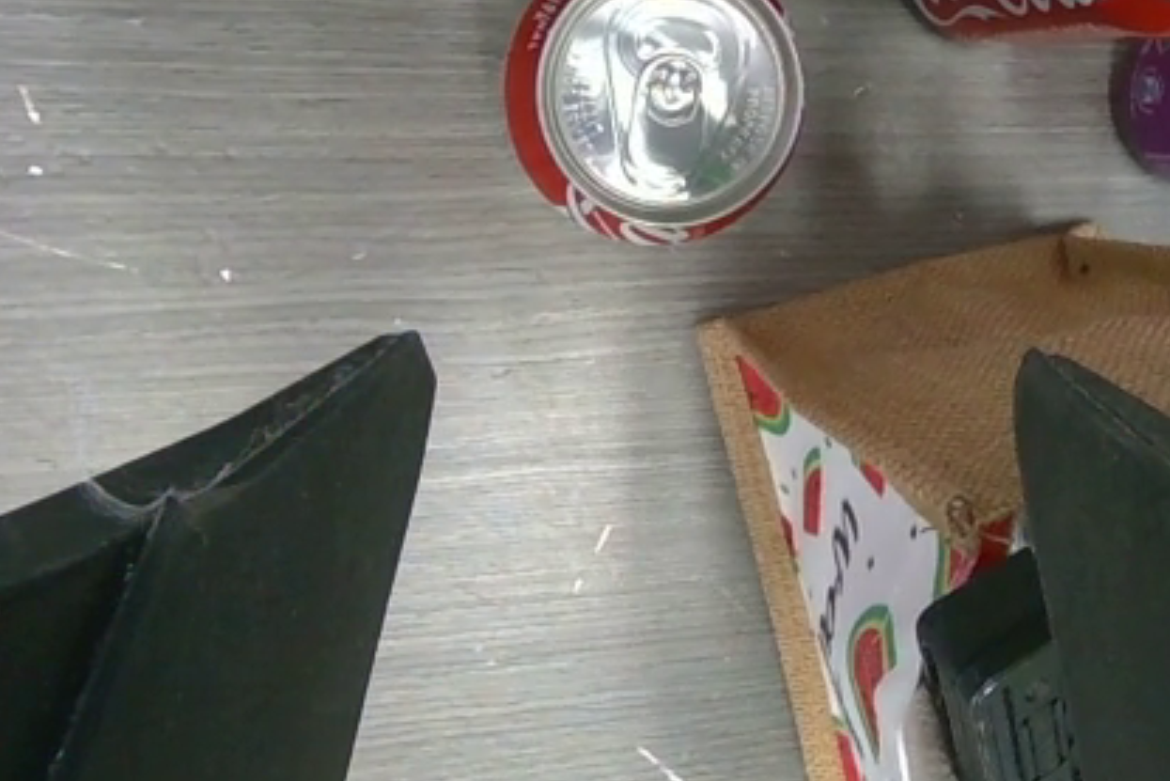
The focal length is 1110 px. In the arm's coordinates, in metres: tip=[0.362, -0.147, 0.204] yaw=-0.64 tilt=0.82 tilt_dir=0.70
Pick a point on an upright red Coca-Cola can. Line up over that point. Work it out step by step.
Upright red Coca-Cola can: at (666, 94)
Going straight down, the gripper lands at: (574, 235)
Gap right in the image ≈ 0.007 m
Gap up in the image ≈ 0.039 m
Image right, in the arm's axes = (cos(yaw), sin(yaw)) = (cos(-0.64), sin(-0.64)) = (0.802, -0.597)
Image up, in the arm's axes = (-sin(yaw), cos(yaw)) = (0.597, 0.802)
Move = gap right * image right + gap up * image up = 0.007 * (0.802, -0.597) + 0.039 * (0.597, 0.802) = (0.029, 0.027) m
Target = tip + move = (0.362, -0.147) + (0.029, 0.027) = (0.391, -0.120) m
Distance to move = sqrt(0.029^2 + 0.027^2) = 0.040 m
Lined up before the move (within 0.02 m)? 0.040 >= 0.02, so no
